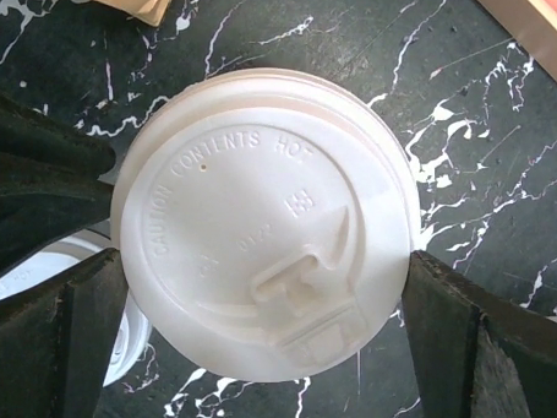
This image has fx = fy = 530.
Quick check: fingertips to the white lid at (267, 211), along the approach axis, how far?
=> 0.6 centimeters
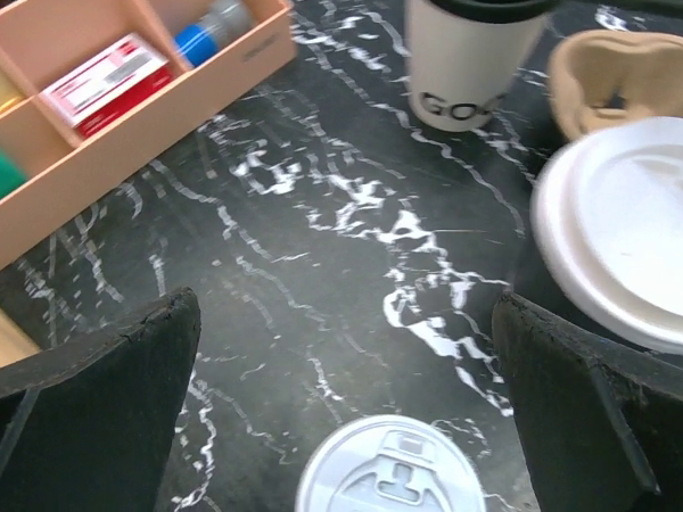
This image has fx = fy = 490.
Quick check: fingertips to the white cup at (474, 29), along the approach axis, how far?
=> 15.4 centimeters
